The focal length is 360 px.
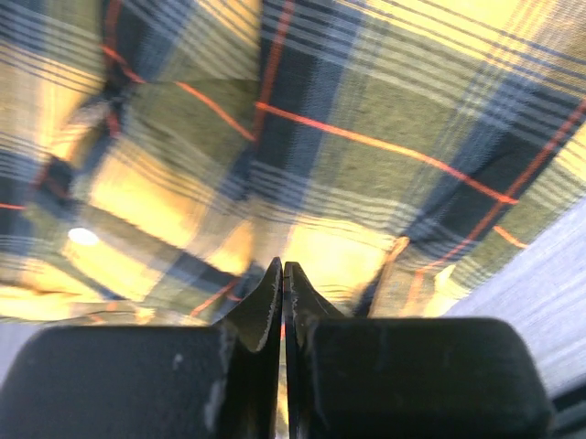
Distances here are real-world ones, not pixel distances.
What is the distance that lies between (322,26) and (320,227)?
0.312 feet

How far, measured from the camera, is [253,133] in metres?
0.168

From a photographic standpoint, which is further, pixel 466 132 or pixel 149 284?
pixel 149 284

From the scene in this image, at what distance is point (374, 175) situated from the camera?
0.575 feet

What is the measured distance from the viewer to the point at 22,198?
0.695 feet

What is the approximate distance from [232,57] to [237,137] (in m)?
0.036

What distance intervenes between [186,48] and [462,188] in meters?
0.142

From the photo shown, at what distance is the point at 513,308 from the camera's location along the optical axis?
221mm

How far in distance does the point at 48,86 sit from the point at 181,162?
70 mm

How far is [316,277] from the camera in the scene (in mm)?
210

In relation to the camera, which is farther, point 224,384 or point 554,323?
point 554,323

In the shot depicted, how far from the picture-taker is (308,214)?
0.187m

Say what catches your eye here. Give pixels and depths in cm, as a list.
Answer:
- shirt (367, 155): 16.9 cm

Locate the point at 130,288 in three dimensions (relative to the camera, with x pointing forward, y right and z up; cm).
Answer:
(24.5, -11.2, -4.6)

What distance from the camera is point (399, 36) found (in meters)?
0.135

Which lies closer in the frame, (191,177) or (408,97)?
(408,97)

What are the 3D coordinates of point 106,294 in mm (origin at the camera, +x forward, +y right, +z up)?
(254, -133, -52)

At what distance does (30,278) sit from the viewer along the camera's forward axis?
25.1 centimetres
